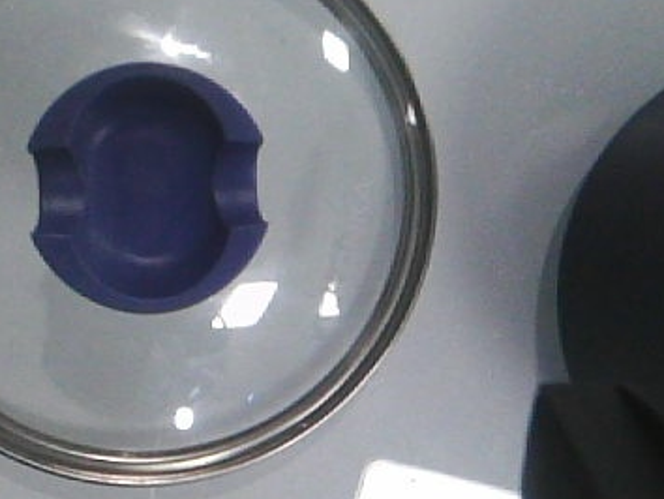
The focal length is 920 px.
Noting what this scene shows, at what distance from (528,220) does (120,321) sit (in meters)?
0.135

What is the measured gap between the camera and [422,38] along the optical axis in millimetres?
298

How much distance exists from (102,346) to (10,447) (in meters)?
0.039

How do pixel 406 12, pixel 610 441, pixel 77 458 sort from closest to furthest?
pixel 610 441 → pixel 77 458 → pixel 406 12

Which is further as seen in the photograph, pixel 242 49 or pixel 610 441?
pixel 242 49

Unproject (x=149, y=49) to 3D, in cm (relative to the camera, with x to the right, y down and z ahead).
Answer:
(-5.6, -6.2, 27.9)

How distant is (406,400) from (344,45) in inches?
4.51

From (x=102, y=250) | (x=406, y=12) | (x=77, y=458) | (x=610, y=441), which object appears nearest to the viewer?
(x=610, y=441)

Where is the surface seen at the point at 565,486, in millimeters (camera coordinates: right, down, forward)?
(24, 24, 98)

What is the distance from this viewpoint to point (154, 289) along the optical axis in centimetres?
22.4

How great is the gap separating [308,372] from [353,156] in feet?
0.229

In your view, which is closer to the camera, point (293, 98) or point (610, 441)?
point (610, 441)

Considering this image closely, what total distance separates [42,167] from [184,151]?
0.036m

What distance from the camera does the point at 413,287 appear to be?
0.962 feet

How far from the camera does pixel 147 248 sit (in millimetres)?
231

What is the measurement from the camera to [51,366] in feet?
0.897

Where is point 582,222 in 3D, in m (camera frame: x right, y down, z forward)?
(0.078, -0.009, 0.295)

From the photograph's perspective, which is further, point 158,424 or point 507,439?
point 507,439

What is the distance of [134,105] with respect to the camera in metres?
0.228

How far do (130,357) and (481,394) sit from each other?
11.3cm

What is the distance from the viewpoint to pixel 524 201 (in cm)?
30.5

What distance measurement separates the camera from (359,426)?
294 mm

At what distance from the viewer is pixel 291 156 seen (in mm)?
289
